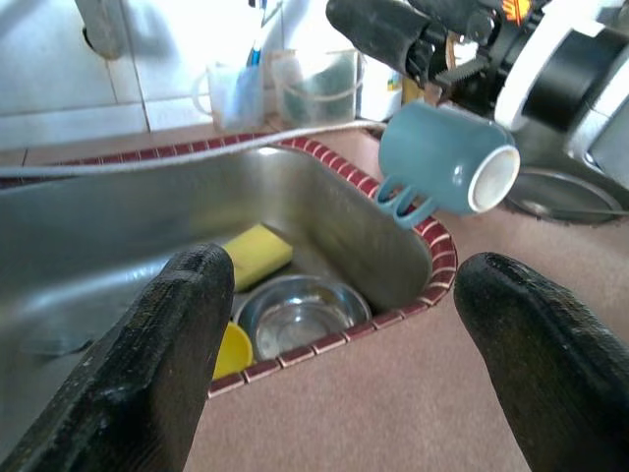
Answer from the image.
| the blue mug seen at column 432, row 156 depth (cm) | 31.2 |
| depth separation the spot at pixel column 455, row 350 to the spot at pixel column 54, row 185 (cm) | 18.7 |
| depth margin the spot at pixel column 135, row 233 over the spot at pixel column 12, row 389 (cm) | 10.1 |
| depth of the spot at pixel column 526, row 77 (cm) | 18.2 |
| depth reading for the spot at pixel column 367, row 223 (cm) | 39.9 |
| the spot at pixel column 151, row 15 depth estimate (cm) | 44.8 |
